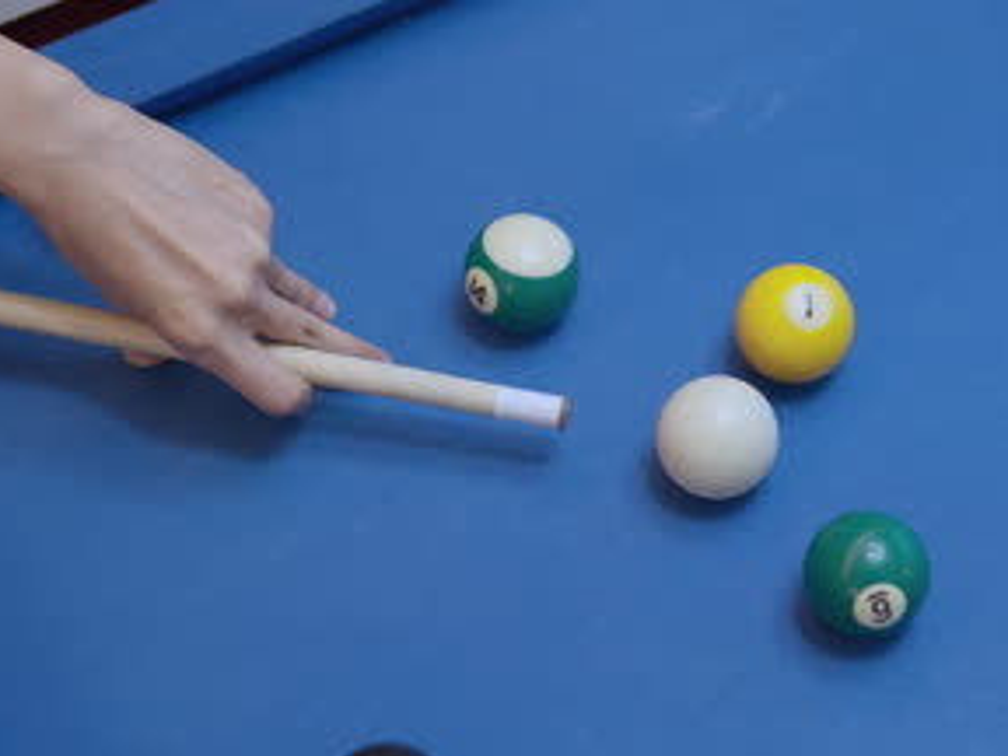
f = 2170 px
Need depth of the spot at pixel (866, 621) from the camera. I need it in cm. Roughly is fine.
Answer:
About 99 cm.
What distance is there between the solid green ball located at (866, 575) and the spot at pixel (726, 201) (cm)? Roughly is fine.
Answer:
It's about 23 cm.
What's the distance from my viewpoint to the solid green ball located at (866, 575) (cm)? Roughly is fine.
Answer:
Estimated at 98 cm.
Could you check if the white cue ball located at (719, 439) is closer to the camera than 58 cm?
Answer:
No.
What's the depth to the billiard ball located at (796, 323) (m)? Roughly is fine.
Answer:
It's roughly 1.03 m from the lens.
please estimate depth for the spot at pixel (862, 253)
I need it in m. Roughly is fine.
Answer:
Approximately 1.10 m.
